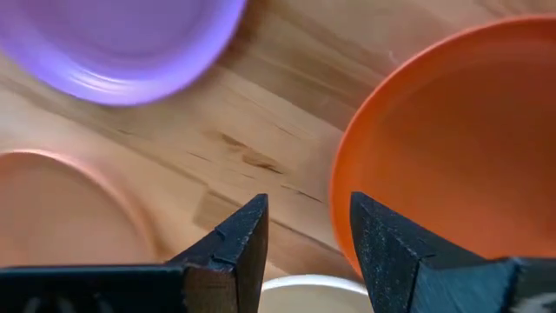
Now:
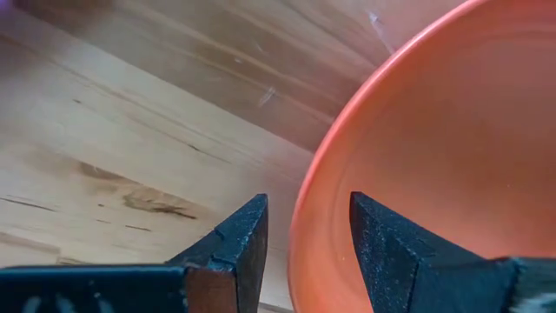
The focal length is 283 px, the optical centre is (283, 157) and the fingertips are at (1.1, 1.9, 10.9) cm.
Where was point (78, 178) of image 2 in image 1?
[221, 143]
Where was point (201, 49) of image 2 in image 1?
[290, 75]
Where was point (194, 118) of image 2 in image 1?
[284, 113]
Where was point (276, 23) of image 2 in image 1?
[331, 59]
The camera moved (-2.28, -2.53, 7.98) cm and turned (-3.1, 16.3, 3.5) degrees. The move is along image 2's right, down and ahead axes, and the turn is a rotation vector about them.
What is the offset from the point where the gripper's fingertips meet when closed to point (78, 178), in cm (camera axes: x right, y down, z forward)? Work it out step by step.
Same point in image 1: (221, 143)
Lens distortion: small
Corrected for the turn = (221, 143) rotated by (3.1, -16.3, -3.5) degrees = (127, 132)
Parallax in x = 127 - 78 = 49 px
Pixels from centre = 127 - 283 = -156 px
Depth = (focal length * move right - pixels from centre * move ahead) / parallax = (283 * (-2.28) - (-156) * 7.98) / 49 = (-645.24 - (-1244.88)) / 49 = 599.64 / 49 = 12.2 cm
Right of the camera = (x - centre x) * depth / focal length = (78 - 283) * 12.2 / 283 = -8.8 cm
Down from the camera = (y - centre y) * depth / focal length = (178 - 157) * 12.2 / 283 = 0.9 cm
From the fingertips = (right, down, depth) - fingertips = (-8.8, 0.9, 12.2) - (1.1, 1.9, 10.9) = (-9.9, -1.0, 1.3) cm
Between the fingers? no
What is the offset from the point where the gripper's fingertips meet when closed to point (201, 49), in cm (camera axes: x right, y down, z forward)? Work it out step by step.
Same point in image 1: (290, 75)
Lens distortion: small
Corrected for the turn = (290, 75) rotated by (3.1, -16.3, -3.5) degrees = (201, 57)
Parallax in y = 57 - 49 = 8 px, too small to triangulate
Estimated depth ≈ 10.2 cm
Right of the camera = (x - centre x) * depth / focal length = (201 - 283) * 10.2 / 283 = -3.0 cm
Down from the camera = (y - centre y) * depth / focal length = (49 - 157) * 10.2 / 283 = -3.9 cm
From the fingertips = (right, down, depth) - fingertips = (-3.0, -3.9, 10.2) - (1.1, 1.9, 10.9) = (-4.1, -5.8, -0.7) cm
Between the fingers? no
